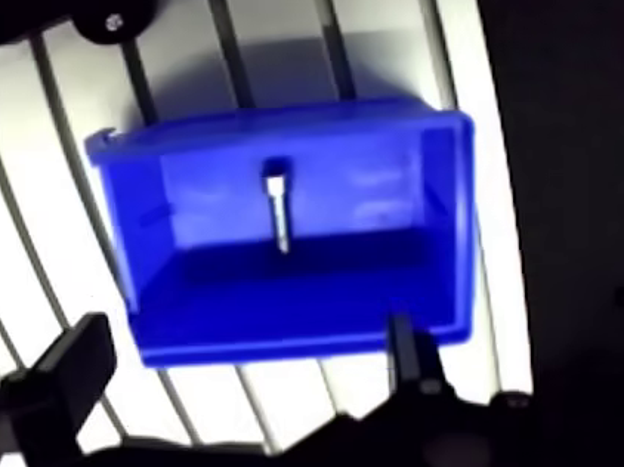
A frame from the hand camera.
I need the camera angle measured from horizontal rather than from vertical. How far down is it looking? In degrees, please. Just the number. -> 69
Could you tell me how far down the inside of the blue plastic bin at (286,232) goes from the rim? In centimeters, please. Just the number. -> 7.2
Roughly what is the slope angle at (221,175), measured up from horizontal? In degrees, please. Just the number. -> 2
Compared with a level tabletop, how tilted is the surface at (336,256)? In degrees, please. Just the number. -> 37
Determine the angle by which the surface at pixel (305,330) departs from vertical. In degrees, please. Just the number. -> 7
